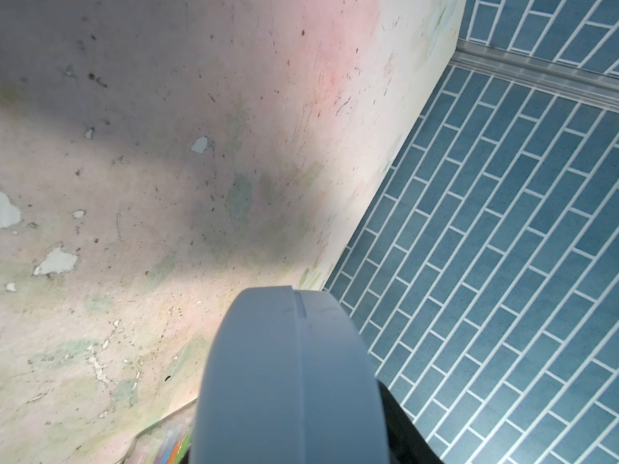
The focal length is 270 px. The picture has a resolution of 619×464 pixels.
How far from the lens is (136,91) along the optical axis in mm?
118

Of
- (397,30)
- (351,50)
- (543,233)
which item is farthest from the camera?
(543,233)

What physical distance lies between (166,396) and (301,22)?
1.130 feet

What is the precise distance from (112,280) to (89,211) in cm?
4.7

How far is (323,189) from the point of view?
36.8 centimetres

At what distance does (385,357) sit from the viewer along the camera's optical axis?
677 mm

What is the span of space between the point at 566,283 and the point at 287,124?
65.2 centimetres

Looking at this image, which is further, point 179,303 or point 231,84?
point 179,303

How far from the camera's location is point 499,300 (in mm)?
606

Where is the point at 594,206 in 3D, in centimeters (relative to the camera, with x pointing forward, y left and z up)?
(56.9, -54.3, 4.4)

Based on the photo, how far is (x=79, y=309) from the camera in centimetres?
13.8

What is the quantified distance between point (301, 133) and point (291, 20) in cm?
8.6

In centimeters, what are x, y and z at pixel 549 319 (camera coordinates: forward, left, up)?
(57.3, -48.0, -16.8)

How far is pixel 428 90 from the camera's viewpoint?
1.958ft

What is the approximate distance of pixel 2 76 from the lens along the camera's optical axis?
8.1 cm

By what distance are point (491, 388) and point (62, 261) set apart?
76.3 centimetres

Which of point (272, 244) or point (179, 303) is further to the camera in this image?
point (272, 244)

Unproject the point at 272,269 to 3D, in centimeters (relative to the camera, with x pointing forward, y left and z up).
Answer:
(34.7, 5.2, -4.8)

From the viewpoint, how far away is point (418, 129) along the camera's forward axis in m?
0.69

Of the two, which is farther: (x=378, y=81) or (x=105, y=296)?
(x=378, y=81)

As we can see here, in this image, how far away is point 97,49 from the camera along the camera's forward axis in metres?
0.10

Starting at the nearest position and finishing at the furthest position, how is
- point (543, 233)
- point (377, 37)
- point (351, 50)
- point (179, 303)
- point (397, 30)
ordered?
point (179, 303) < point (351, 50) < point (377, 37) < point (397, 30) < point (543, 233)

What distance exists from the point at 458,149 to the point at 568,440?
23.28 inches
